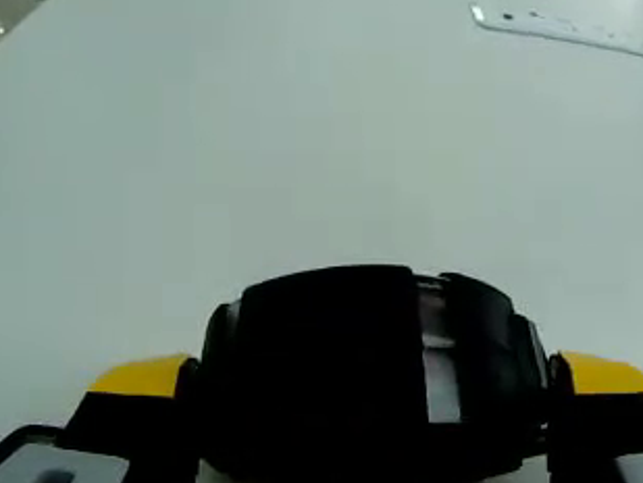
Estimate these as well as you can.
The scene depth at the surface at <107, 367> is 16.1cm.
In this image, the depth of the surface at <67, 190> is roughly 21.5cm.
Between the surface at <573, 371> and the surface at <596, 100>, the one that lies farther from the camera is the surface at <596, 100>.
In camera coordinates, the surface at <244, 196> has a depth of 21.3cm.
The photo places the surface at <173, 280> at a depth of 18.6cm.
